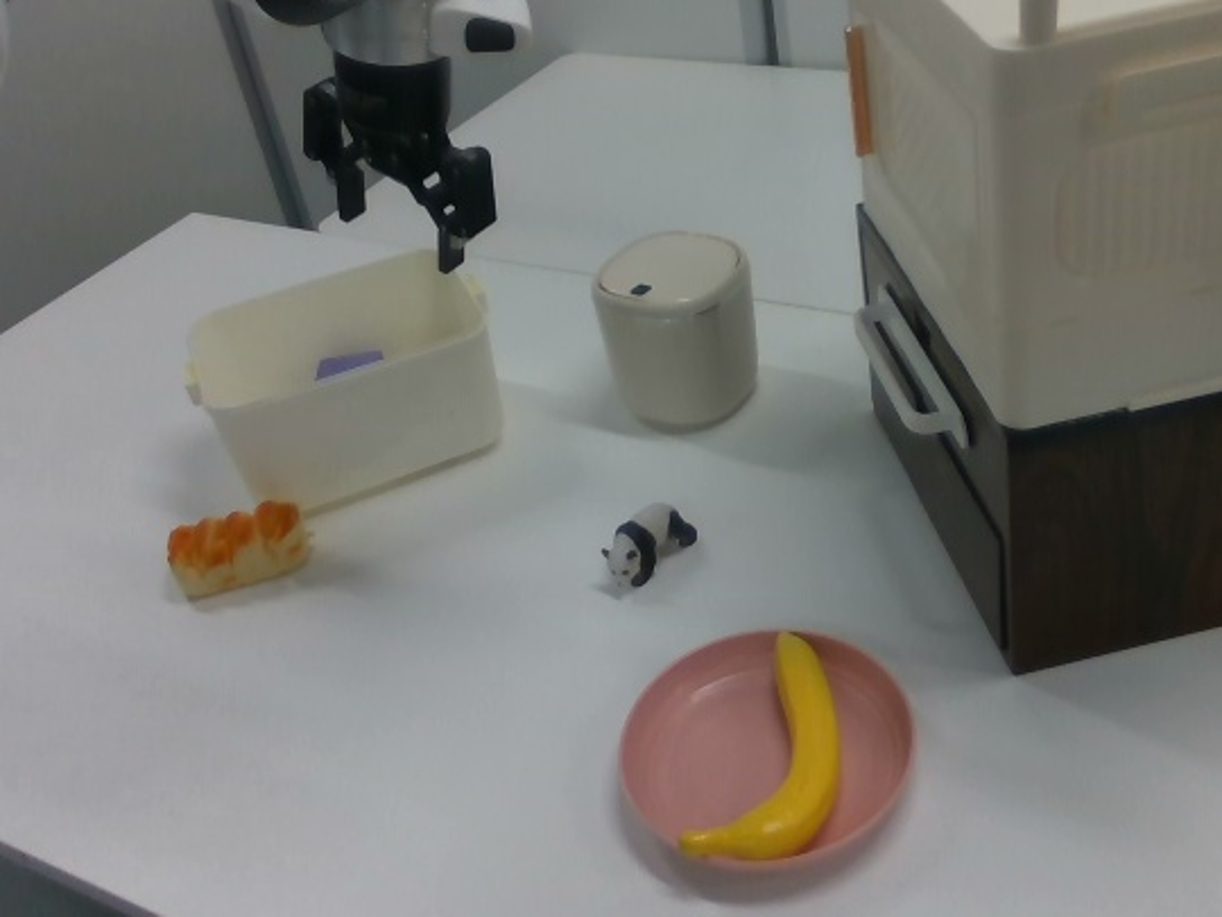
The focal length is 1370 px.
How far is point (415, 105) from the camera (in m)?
0.891
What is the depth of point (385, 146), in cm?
93.7
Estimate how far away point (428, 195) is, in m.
0.939
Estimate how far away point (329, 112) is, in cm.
95.8
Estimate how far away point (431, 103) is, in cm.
90.0
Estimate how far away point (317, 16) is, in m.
0.768
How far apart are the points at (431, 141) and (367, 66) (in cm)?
6.6
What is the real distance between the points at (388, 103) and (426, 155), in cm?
4.9
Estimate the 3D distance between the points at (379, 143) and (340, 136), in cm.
6.7
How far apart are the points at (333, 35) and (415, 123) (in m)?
0.076
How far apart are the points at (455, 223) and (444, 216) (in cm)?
0.9
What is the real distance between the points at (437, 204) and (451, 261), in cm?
4.9
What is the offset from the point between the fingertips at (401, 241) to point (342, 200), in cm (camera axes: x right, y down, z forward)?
-4.1, -2.9, -0.7
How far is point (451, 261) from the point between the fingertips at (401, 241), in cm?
5.4
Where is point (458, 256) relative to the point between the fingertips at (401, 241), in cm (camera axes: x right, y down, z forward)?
4.7, 1.4, -3.0
